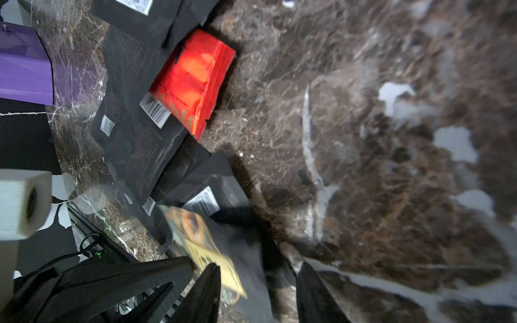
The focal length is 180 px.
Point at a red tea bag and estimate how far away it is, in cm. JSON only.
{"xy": [185, 86], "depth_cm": 11.0}
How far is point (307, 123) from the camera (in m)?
0.09
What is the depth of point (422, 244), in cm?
7.0
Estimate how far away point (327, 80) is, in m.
0.08
